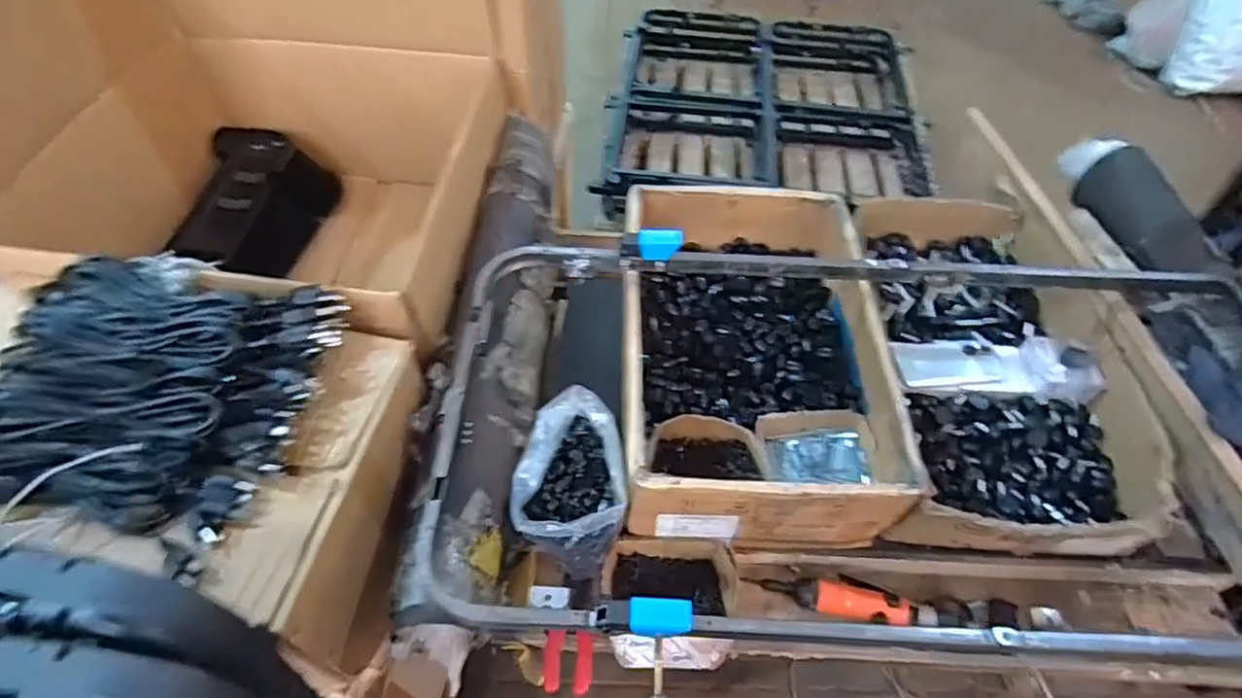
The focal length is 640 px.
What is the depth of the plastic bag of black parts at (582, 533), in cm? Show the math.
Endpoints: (603, 402), (543, 552)
Physical size ≈ 20.3 cm
Apparent size = √((603 − 543)² + (552 − 402)²) = 162 px
Depth = focal length × physical size / apparent size = 640 × 20.3 / 162 = 80.2 cm
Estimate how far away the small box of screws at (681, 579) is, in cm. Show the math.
Endpoints: (603, 591), (736, 591)
Physical size ≈ 16.8 cm
Apparent size = 736 − 603 = 133 px
Depth = focal length × physical size / apparent size = 640 × 16.8 / 133 = 80.8 cm
